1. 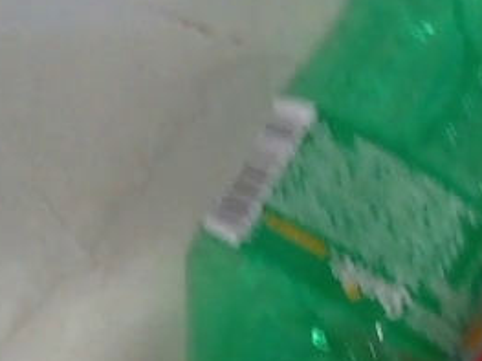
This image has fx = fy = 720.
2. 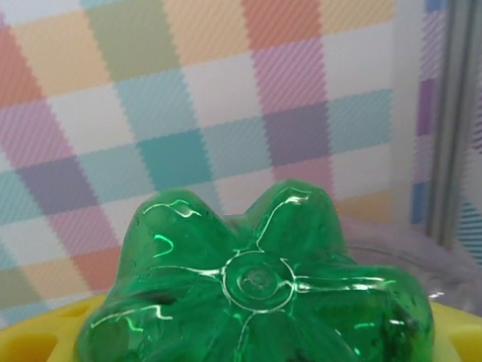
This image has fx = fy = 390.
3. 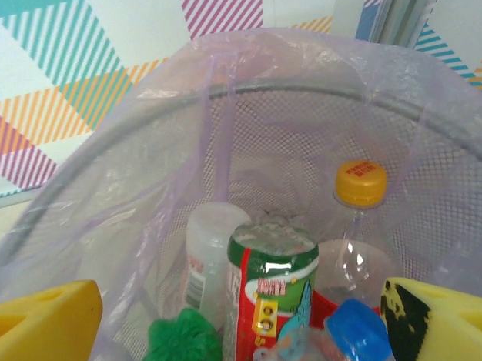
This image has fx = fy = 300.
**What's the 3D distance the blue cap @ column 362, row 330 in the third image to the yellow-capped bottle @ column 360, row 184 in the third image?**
Roughly 3.1 in in a straight line.

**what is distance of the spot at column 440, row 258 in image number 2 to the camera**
Depth: 13.3 in.

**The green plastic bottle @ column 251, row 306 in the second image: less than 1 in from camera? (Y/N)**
N.

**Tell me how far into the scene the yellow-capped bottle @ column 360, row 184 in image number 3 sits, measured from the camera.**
Depth: 7.0 in.

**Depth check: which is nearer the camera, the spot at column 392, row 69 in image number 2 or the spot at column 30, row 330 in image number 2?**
It looks like the spot at column 30, row 330 in image number 2 is nearer.

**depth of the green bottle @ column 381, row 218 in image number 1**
It's 5.1 in away.

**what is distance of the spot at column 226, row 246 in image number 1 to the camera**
Estimated at 5.5 in.

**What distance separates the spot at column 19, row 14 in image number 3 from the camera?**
11.3 in from the camera.

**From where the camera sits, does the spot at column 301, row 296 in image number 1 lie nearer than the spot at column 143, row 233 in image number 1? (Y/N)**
Y.

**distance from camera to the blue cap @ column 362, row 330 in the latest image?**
6.0 in from the camera.

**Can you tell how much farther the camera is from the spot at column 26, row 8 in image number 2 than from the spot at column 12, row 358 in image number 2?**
About 13.6 in further away.

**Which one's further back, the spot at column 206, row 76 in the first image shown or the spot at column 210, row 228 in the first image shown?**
The spot at column 206, row 76 in the first image shown, it's more distant.

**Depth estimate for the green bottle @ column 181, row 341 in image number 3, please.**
It's 9.2 in away.

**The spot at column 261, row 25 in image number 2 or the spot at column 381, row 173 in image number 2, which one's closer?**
The nearer one is the spot at column 261, row 25 in image number 2.

